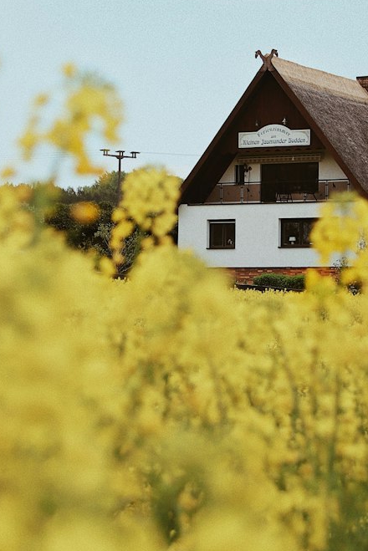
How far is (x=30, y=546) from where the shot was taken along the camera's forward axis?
162 centimetres

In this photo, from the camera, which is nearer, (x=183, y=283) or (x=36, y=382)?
(x=36, y=382)

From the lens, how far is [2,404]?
185 cm

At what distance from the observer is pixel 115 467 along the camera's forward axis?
9.66 ft

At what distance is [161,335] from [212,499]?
0.85m

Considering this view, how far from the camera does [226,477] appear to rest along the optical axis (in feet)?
7.61

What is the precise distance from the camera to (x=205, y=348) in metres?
3.47

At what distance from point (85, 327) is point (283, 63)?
3376 centimetres

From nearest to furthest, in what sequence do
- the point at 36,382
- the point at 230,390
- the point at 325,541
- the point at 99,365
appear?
the point at 36,382, the point at 99,365, the point at 325,541, the point at 230,390

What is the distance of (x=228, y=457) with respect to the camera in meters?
3.06

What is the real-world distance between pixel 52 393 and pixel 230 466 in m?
1.63

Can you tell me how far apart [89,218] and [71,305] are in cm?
151

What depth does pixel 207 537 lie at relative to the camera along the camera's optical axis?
178 centimetres

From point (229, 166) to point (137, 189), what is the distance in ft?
102

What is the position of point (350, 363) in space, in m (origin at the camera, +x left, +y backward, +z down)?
(-0.69, -4.34, 0.36)

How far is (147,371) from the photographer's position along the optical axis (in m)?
3.45

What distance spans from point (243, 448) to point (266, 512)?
0.79ft

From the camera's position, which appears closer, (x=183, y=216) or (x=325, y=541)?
(x=325, y=541)

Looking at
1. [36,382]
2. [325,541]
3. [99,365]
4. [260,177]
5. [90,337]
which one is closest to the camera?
[36,382]

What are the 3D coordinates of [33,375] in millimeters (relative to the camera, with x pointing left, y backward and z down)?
(246, -1716, 163)

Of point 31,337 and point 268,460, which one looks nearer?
point 31,337

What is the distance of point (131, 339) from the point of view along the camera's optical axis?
3.91m

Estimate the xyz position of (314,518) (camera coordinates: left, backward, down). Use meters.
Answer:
(-0.44, -3.55, 0.81)
